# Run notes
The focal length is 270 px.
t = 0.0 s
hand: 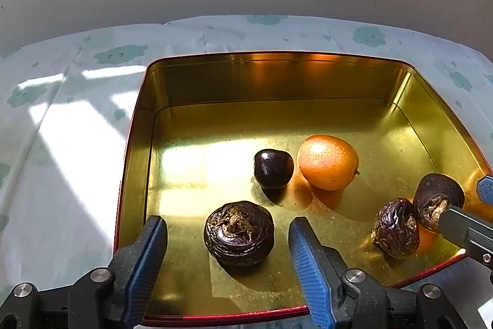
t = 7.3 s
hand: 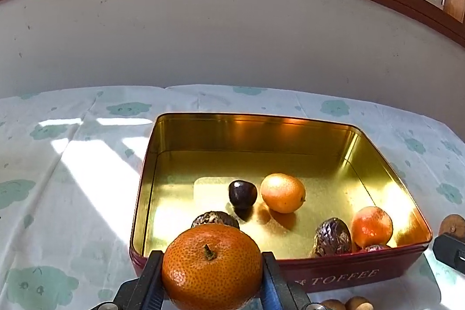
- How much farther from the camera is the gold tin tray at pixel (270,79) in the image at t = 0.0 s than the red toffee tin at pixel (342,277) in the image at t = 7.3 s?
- 1.9 in.
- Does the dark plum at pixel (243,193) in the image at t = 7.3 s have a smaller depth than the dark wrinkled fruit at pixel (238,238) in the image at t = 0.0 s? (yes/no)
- No.
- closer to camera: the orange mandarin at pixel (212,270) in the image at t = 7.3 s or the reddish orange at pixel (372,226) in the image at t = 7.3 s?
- The orange mandarin.
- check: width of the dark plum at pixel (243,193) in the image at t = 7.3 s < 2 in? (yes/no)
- Yes.
